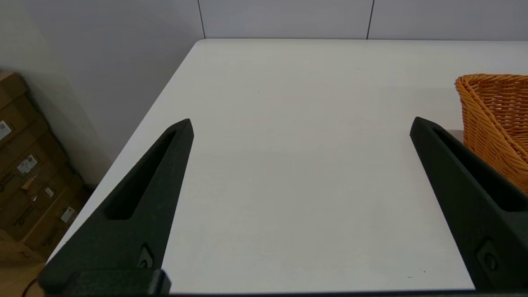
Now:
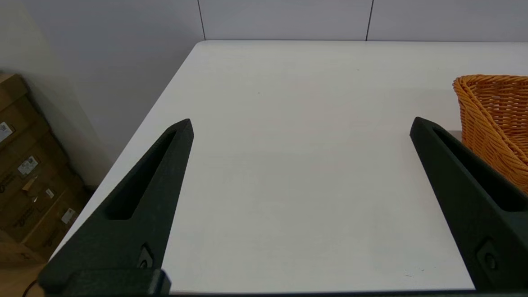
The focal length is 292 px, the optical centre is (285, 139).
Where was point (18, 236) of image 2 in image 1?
[18, 235]
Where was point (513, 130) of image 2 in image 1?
[515, 130]
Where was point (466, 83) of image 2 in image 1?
[468, 82]
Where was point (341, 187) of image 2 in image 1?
[342, 187]
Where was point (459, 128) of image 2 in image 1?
[461, 128]
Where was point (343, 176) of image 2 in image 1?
[344, 176]
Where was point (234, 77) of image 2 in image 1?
[234, 76]
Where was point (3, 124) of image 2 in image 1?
[2, 122]
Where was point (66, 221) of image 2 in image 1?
[66, 220]
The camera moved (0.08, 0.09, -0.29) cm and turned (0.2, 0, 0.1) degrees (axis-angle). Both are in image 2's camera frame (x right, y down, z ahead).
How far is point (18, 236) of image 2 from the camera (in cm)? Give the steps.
Match in image 1: (18, 235)
Lens distortion: small
Without the rotation = (18, 235) rotated by (-0.2, 0, -0.1) degrees = (18, 237)
Shift in y = 237 - 236 = 1 px, too small to triangulate
Depth ≈ 90.7 cm
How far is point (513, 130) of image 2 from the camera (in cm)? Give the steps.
Match in image 1: (515, 130)
Lens distortion: small
Without the rotation = (515, 130) rotated by (-0.2, 0, -0.1) degrees = (515, 131)
Shift in x = 515 - 513 = 2 px, too small to triangulate
Depth ≈ 42.1 cm
